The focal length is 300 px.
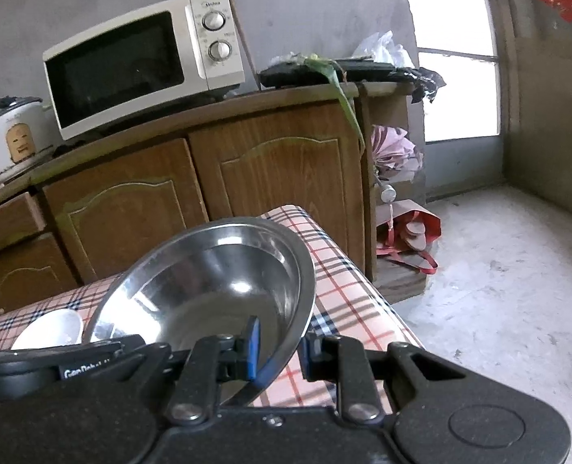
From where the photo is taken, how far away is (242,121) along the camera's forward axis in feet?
1.922

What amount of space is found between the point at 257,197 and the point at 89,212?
38.5 centimetres

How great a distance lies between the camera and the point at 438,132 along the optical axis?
1457 mm

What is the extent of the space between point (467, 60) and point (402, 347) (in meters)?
1.902

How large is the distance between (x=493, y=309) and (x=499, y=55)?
5.242 ft

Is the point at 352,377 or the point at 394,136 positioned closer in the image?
the point at 352,377

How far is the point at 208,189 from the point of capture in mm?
628

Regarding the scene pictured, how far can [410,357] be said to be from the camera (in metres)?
0.077

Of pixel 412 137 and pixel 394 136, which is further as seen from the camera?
pixel 412 137

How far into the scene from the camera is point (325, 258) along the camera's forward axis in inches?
18.18

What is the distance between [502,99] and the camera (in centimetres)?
145.0

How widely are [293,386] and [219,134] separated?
1.608 ft

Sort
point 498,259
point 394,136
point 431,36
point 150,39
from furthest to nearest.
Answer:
point 431,36 > point 498,259 > point 394,136 > point 150,39

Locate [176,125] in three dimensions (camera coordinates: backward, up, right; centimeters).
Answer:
(-55.1, 21.6, -21.6)

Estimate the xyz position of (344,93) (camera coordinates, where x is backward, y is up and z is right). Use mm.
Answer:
(-570, 286, 121)

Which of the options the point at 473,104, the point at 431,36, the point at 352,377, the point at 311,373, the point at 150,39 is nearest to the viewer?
the point at 352,377

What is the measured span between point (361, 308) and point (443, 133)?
1510mm

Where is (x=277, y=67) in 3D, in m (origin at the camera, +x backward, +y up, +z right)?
(-0.666, 0.406, -0.017)

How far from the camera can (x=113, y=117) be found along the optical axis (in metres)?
0.572

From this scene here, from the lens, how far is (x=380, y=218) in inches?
36.20

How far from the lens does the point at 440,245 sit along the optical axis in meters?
1.187

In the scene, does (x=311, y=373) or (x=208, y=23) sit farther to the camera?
(x=208, y=23)

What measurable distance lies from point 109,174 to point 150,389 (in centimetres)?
61.8
